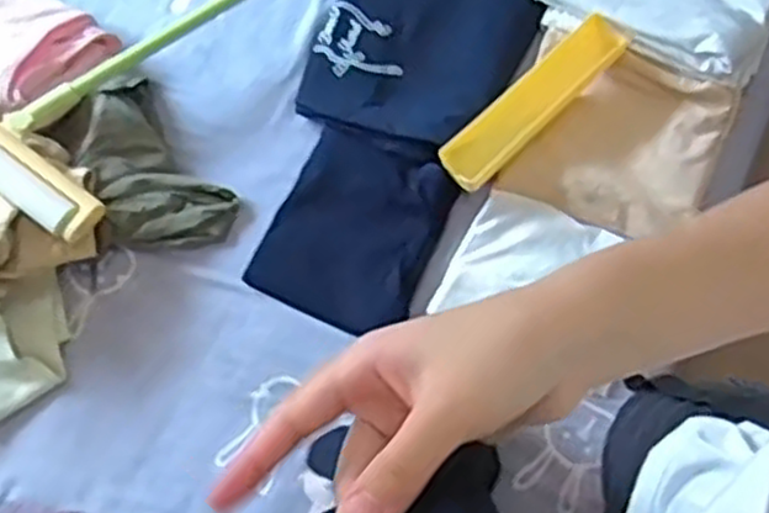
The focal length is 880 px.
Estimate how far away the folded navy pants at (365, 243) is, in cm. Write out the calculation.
Edges: (399, 141), (315, 319)
True size ≈ 23.2 cm
Size in the image = √((399 − 315)² + (319 − 141)²) = 197 px
Depth = focal length × true size ÷ size in the image = 880 × 23.2 ÷ 197 = 103.6 cm
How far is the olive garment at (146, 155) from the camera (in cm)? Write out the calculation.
Edges: (98, 91), (216, 243)
True size ≈ 23.1 cm
Size in the image = √((216 − 98)² + (243 − 91)²) = 192 px
Depth = focal length × true size ÷ size in the image = 880 × 23.1 ÷ 192 = 105.9 cm
